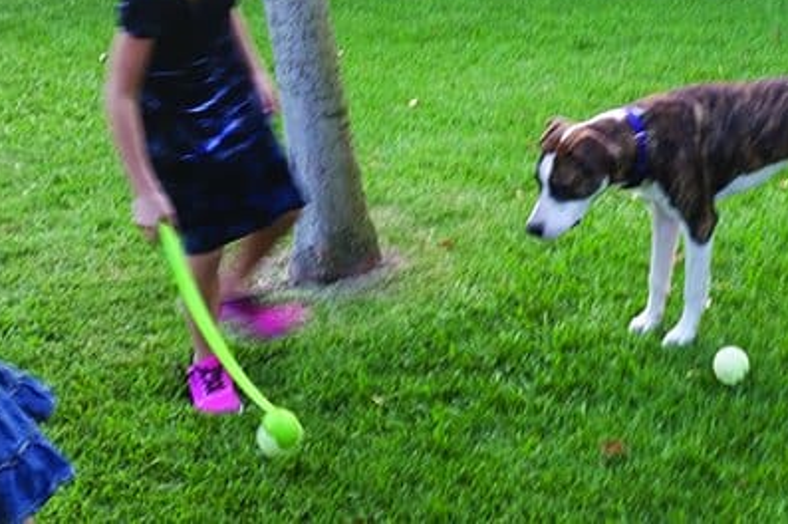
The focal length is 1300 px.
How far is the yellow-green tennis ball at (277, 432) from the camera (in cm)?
328.7
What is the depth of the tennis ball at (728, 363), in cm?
375.2
